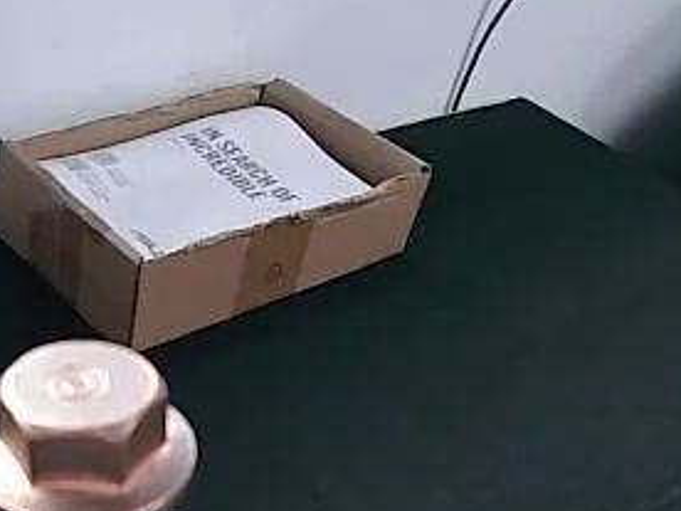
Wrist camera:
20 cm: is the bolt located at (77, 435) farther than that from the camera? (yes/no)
no

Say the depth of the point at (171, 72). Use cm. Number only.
56.1

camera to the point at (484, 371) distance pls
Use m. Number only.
0.542

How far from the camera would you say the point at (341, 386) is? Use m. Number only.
0.500

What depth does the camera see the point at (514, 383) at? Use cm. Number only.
53.9

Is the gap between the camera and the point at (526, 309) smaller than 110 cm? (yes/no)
yes

